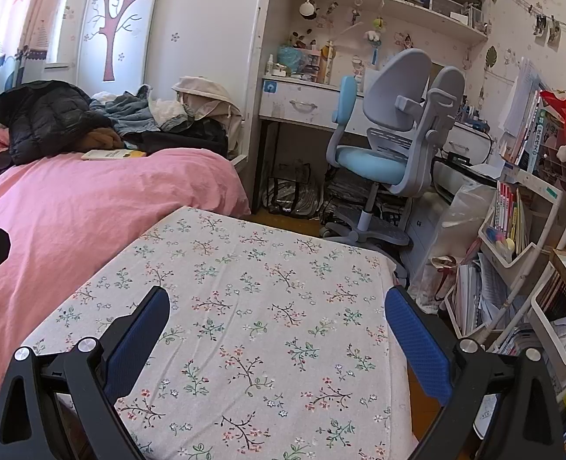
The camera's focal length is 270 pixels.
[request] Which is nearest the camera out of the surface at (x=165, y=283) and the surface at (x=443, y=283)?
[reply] The surface at (x=165, y=283).
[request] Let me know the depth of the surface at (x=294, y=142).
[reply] Approximately 173.7 centimeters.
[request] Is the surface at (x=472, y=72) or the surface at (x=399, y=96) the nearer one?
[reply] The surface at (x=399, y=96).
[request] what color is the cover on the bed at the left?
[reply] the bed cover is pink.
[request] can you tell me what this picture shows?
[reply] it's a cluttered bedroom with a bed piled with clothes, a flower-patterned cloth surface in front, a desk with a swivel chair, and racks full of books and papers, with gripper fingers at the bottom corners.
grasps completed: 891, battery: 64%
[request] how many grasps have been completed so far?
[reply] 891 grasps have been completed.
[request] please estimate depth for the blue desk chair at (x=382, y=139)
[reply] Approximately 84.8 centimeters.
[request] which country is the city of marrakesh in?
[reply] morocco
